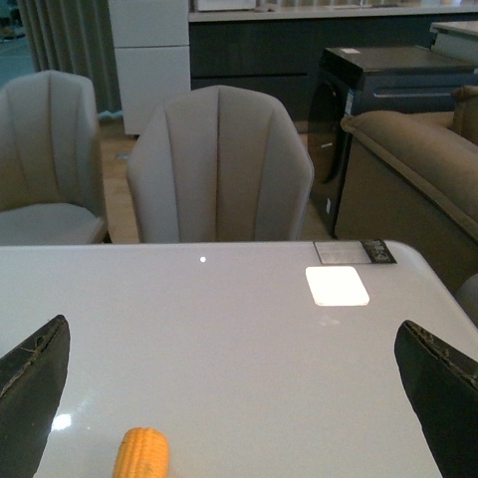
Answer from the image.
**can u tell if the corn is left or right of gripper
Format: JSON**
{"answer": "left"}

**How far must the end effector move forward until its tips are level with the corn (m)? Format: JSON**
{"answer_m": 0.145}

